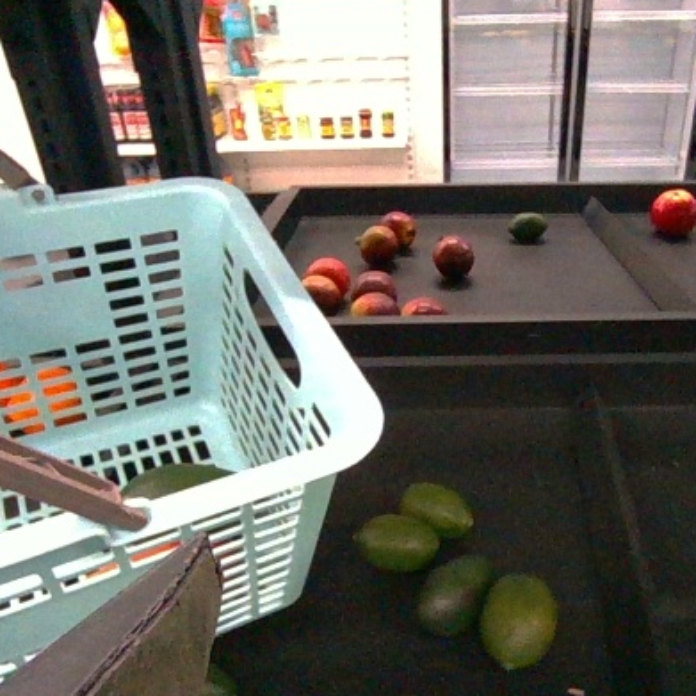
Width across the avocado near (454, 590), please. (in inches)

2.1 in.

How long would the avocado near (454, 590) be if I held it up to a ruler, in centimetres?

7.8 cm.

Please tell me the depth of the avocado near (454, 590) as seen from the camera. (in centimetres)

62.3 cm.

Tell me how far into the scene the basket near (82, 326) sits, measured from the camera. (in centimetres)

50.5 cm.

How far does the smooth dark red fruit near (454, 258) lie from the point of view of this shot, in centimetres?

128.5 cm.

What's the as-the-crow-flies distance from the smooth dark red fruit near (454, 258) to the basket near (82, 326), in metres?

0.853 m.

